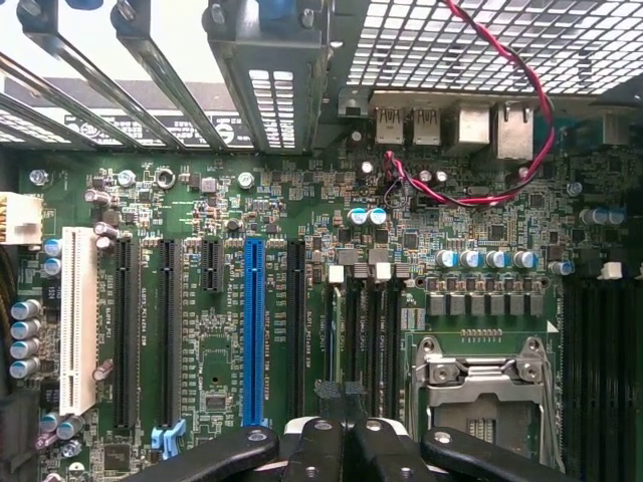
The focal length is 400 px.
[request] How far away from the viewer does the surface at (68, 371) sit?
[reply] 18.1 centimeters
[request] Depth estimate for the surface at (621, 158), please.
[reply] 21.3 centimeters
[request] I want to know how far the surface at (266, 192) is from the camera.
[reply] 20.1 centimeters
